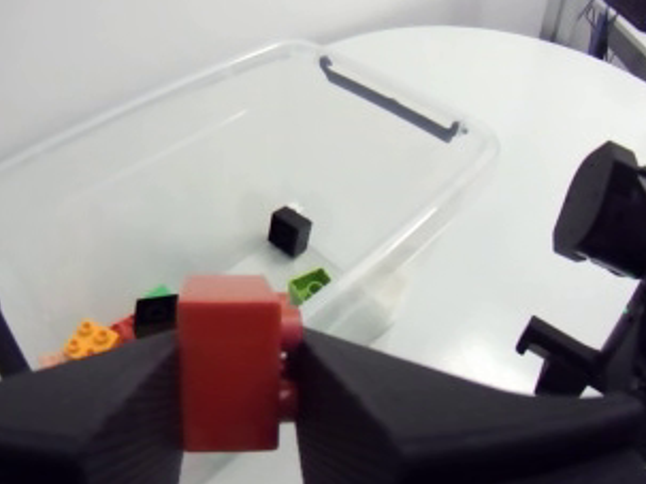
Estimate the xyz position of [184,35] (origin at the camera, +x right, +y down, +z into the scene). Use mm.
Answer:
(-175, -271, 571)

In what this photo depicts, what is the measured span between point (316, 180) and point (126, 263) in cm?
16.8

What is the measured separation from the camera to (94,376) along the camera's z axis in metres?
0.064

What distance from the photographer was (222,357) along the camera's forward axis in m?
0.095

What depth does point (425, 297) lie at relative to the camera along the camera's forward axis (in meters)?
0.415

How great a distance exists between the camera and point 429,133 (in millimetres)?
308

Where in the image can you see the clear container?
[431, 201]

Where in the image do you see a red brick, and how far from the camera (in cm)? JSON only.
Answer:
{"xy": [227, 352], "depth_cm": 9.5}

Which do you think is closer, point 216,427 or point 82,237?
point 216,427

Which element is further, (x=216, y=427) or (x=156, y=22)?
(x=156, y=22)

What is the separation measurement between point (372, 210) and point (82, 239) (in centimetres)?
21.3

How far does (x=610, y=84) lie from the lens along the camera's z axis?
76.1 cm

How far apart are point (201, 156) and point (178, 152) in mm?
22

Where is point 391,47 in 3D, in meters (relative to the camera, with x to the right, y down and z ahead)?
(0.121, -0.317, 0.752)

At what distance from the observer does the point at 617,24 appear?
1105 mm

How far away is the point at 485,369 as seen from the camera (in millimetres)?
370

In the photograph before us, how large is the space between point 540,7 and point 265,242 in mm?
1326

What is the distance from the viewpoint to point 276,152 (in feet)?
1.271

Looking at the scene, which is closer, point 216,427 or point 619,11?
point 216,427
